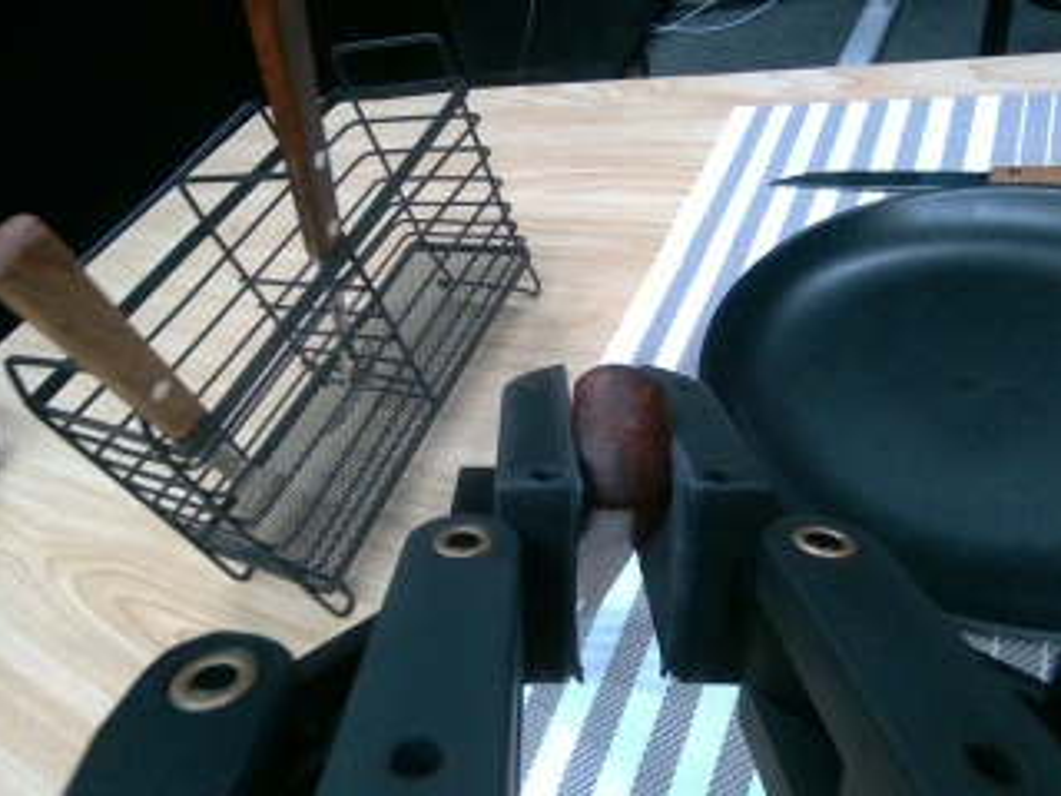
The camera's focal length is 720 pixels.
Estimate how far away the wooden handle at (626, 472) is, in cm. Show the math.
Real size: about 2.2 cm
Edges: (615, 367), (634, 539)
Size in pixels = sqrt((634 - 615)^2 + (539 - 367)^2) = 173 px
Depth = focal length * real size / size in pixels = 720 * 2.2 / 173 = 9.2 cm
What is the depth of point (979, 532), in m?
0.243
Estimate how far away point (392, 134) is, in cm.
60.9
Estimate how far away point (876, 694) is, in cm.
5.1
